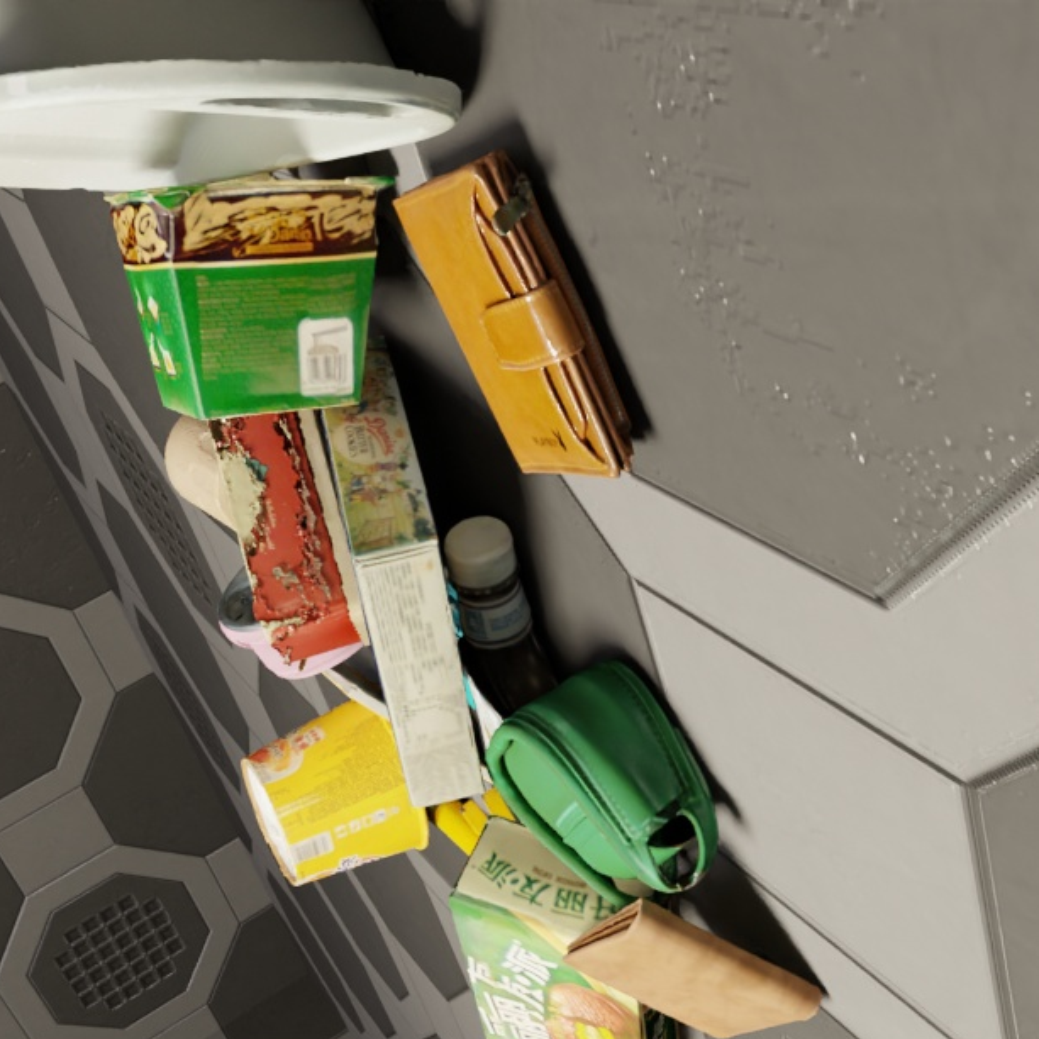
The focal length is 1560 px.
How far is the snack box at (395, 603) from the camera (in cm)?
82.0
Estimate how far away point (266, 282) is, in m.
0.678
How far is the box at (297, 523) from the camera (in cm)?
96.3
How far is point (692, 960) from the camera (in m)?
0.780
